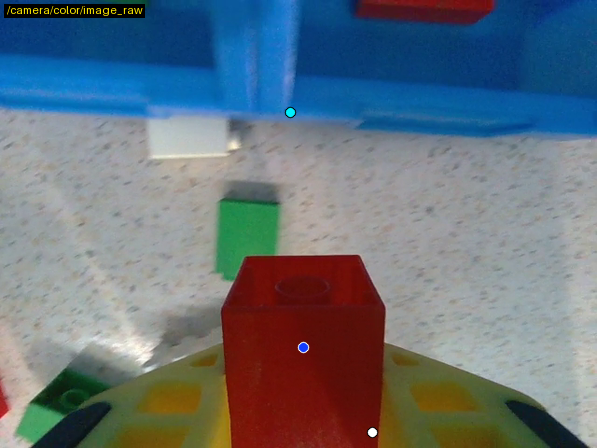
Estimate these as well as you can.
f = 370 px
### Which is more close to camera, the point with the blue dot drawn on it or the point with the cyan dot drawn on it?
the point with the blue dot drawn on it

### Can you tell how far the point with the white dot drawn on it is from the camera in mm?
73 millimeters

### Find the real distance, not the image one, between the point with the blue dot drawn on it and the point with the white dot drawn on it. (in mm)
23 millimeters

